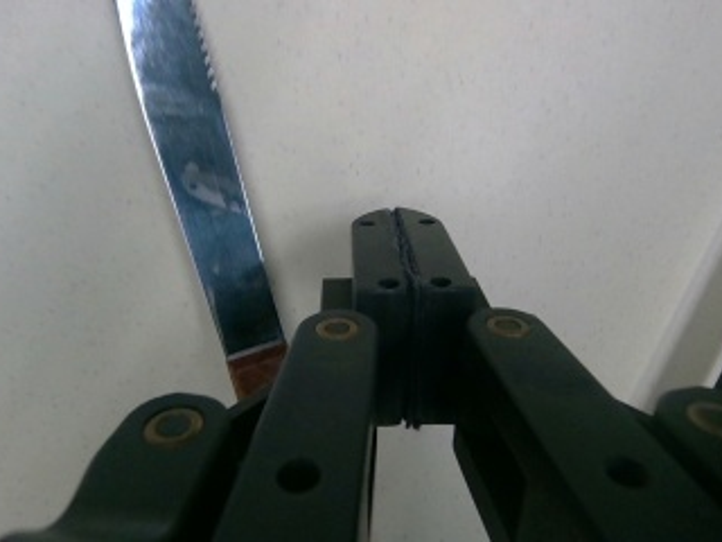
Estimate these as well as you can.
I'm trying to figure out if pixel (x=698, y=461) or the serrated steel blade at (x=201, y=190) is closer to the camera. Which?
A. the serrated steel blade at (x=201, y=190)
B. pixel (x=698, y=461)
B
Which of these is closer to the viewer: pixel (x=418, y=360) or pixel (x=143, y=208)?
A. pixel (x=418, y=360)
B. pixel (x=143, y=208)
A
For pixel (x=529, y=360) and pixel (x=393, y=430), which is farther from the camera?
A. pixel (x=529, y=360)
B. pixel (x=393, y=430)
B
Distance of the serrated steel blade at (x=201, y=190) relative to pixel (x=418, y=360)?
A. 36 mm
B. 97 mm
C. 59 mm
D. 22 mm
C
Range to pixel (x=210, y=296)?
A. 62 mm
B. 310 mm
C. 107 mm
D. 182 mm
C
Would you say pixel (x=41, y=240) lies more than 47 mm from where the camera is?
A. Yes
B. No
A
